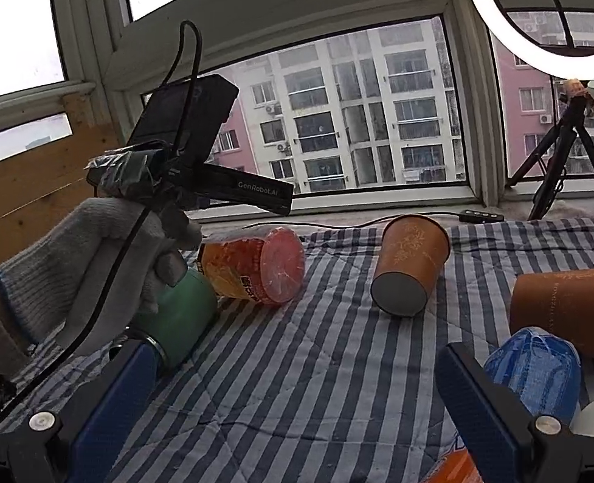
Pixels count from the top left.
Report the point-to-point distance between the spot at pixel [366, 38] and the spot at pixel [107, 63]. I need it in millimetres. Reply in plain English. The distance is about 550 mm.
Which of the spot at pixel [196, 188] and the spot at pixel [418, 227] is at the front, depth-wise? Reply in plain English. the spot at pixel [196, 188]
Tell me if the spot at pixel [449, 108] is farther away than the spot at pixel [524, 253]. yes
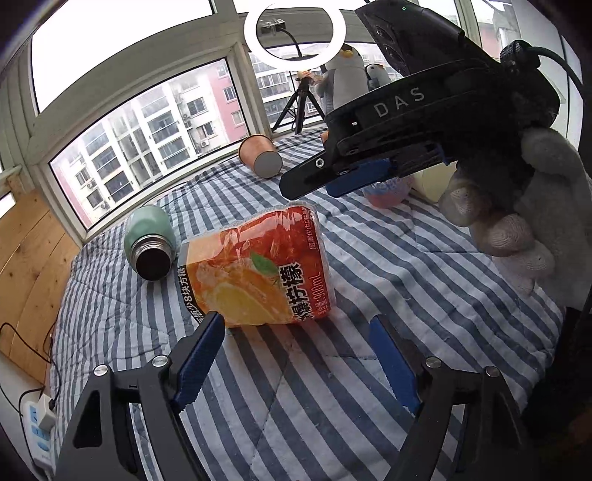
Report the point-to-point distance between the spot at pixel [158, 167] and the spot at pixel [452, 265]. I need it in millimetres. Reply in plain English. The distance is about 744 mm.
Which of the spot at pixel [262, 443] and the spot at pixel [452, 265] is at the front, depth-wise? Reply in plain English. the spot at pixel [262, 443]
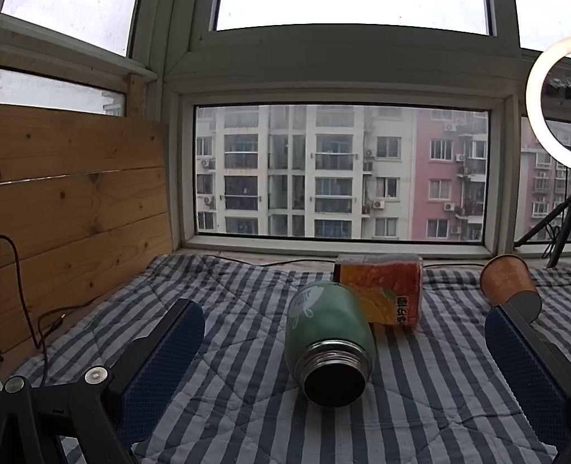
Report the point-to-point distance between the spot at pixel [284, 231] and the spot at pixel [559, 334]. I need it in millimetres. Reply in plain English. The distance is about 564 mm.
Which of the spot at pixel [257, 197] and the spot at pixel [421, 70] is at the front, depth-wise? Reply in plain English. the spot at pixel [421, 70]
